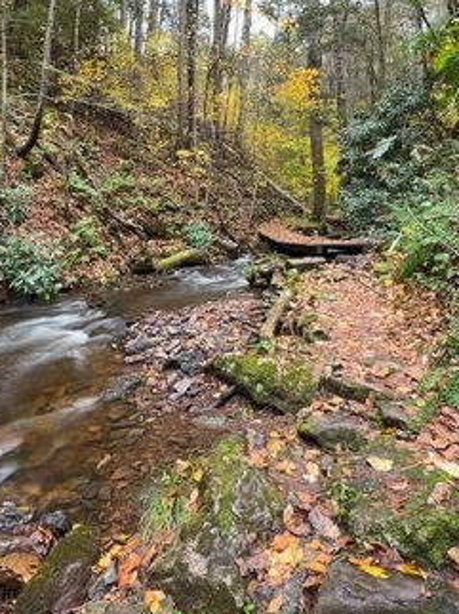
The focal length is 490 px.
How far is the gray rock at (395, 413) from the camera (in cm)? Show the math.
Endpoints: (376, 401), (415, 429)
Physical span ≈ 32.5 cm
Apparent span = sqrt((415 - 376)^2 + (429 - 401)^2) = 48 px
Depth = focal length * physical span / apparent span = 490 * 32.5 / 48 = 331.8 cm
